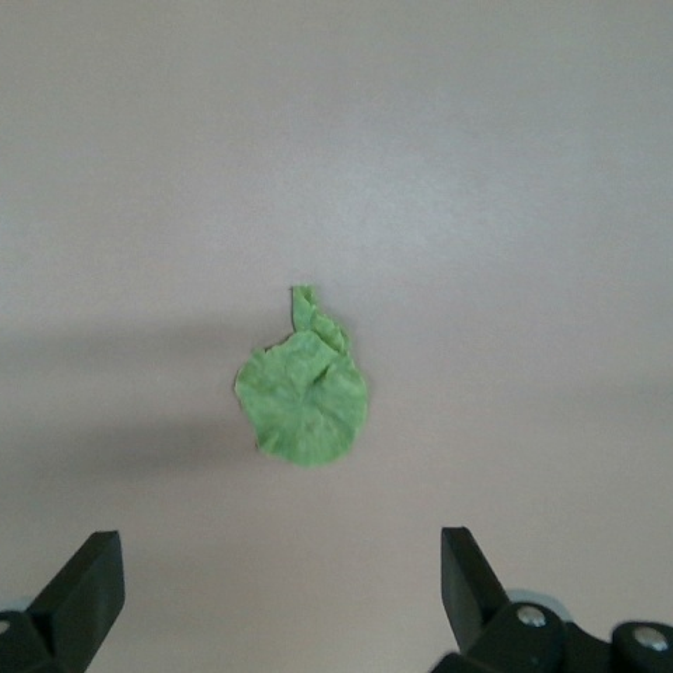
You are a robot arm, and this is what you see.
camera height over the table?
~17.1 inches.
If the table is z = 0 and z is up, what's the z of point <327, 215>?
~0.0 inches.
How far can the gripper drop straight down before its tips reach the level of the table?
~11.1 inches.
